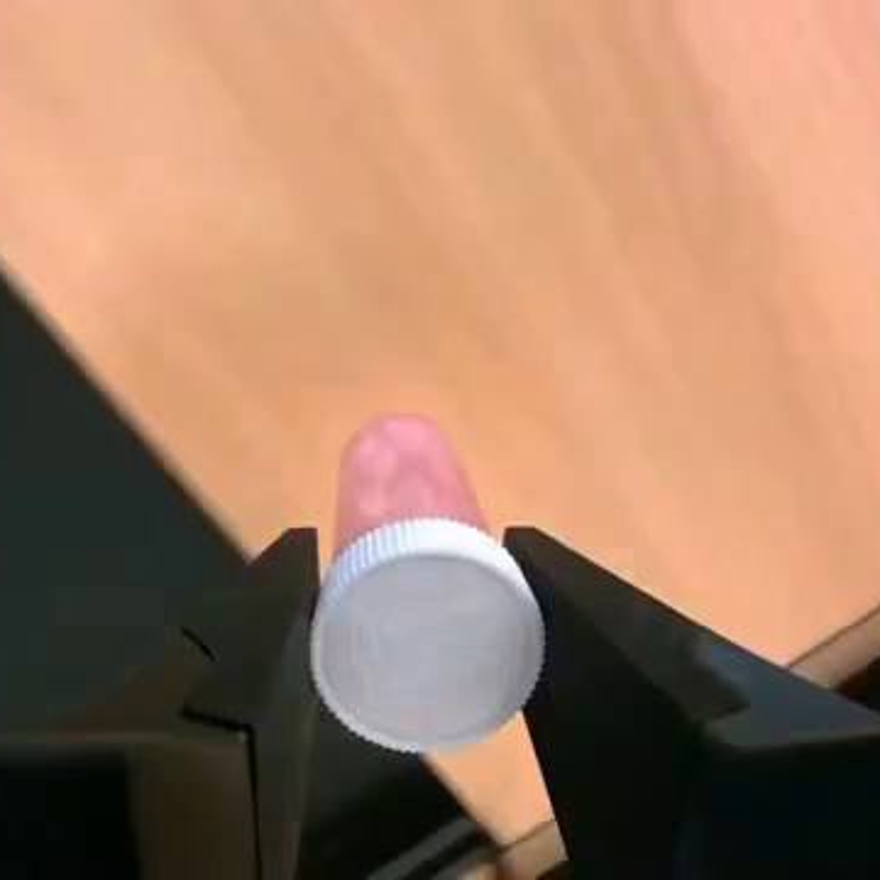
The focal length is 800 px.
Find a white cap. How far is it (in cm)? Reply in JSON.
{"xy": [426, 631], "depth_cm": 8.2}
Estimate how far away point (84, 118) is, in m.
0.16
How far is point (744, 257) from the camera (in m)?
0.17
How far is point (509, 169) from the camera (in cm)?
16.8
